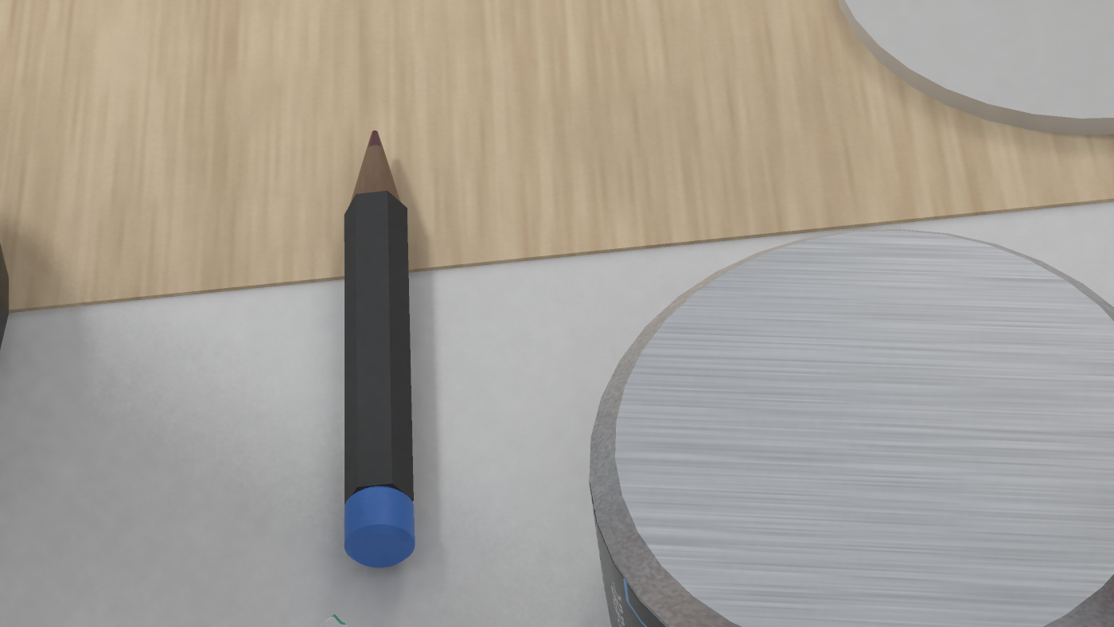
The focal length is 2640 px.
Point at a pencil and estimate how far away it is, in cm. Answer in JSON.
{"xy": [377, 370], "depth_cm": 42.0}
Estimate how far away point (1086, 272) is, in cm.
43.3
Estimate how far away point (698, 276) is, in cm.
44.1
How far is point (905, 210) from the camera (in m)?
0.445
